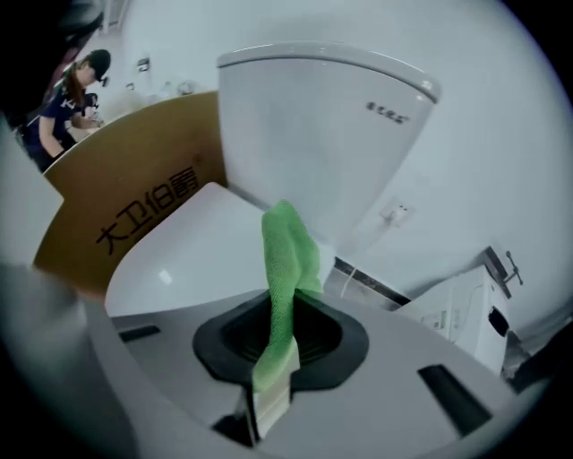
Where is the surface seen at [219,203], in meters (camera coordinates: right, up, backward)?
(-0.148, 0.048, -0.283)

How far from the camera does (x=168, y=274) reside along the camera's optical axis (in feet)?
0.639

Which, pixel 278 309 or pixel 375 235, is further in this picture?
pixel 375 235

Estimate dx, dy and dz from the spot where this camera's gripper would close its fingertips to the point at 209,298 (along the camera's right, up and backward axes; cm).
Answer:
(-11.6, -6.5, -7.7)

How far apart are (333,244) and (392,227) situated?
0.884 feet

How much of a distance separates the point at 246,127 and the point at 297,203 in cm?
17.8

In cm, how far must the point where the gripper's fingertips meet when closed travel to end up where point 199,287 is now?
17.0

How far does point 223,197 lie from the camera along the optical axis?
291 mm

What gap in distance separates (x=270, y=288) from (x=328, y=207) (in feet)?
0.597

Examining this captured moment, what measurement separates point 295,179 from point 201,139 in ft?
1.054

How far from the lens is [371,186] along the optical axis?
172mm

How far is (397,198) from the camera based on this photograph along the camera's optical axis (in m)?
0.319

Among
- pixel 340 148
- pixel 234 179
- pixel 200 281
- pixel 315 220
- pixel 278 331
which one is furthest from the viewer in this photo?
pixel 234 179

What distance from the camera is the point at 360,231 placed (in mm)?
466

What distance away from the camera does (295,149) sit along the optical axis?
201mm

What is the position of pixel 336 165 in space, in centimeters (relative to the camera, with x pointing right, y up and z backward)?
(7.4, 8.7, -18.4)

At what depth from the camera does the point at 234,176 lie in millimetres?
326

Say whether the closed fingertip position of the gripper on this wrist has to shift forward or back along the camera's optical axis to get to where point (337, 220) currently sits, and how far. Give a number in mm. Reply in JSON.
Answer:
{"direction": "forward", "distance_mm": 134}

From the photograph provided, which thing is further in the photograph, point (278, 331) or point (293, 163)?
point (293, 163)

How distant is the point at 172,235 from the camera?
23.7 cm

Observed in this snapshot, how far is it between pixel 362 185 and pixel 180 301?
1.129 feet

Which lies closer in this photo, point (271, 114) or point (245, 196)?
point (271, 114)

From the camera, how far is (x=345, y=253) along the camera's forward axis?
0.578 metres

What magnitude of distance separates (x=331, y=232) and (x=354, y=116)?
0.202 metres

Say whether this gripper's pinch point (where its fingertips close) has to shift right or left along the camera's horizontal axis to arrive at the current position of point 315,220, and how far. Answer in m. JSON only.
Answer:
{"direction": "right", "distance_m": 0.067}

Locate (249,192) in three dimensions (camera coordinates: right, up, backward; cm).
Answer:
(-9.2, 8.1, -32.7)

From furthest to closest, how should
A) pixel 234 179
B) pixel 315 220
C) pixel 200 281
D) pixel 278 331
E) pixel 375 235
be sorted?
pixel 375 235
pixel 234 179
pixel 315 220
pixel 200 281
pixel 278 331
